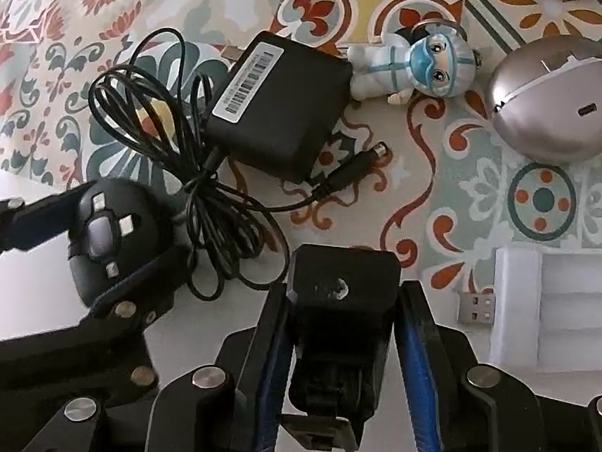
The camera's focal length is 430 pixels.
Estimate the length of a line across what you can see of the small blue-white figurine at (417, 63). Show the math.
Actual size ≈ 5.1 cm
Opposite edges: (354, 73), (478, 54)
Size in the image = √((478 − 354)² + (73 − 54)²) = 125 px
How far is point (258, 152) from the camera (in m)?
0.155
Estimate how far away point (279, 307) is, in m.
0.101
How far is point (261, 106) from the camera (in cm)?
15.8
